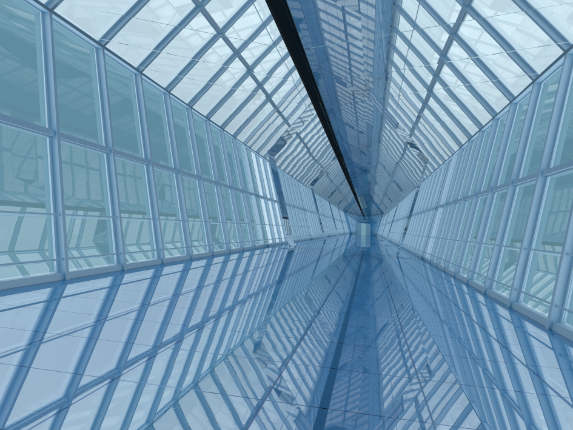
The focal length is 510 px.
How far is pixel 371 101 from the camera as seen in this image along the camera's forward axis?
11.3 meters

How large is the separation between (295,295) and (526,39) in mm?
5604

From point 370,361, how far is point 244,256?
12.3m

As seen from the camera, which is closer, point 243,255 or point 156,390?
point 156,390

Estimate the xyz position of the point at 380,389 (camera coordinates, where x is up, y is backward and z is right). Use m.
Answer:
(-1.15, -4.14, 0.65)

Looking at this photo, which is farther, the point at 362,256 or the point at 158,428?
the point at 362,256

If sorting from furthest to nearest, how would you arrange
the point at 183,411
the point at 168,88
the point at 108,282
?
the point at 168,88
the point at 108,282
the point at 183,411

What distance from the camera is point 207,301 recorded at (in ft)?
24.5

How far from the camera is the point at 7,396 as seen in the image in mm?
3352

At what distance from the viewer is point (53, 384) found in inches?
143

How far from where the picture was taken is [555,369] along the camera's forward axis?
5.20 meters

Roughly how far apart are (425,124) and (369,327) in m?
9.72

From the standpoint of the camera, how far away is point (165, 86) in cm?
1376

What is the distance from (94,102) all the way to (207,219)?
85.2 feet

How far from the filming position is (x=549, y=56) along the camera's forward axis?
937 centimetres

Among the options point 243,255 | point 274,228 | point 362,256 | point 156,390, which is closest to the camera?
point 156,390

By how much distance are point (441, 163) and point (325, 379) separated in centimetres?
2080

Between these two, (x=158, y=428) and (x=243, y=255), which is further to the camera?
(x=243, y=255)

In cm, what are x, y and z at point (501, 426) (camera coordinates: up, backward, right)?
(-119, -359, 127)

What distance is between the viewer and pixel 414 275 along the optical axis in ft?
47.8

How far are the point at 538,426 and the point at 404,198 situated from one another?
3984cm

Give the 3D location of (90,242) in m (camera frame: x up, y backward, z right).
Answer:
(-1.66, -34.68, -12.52)

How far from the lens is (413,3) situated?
20.2 feet
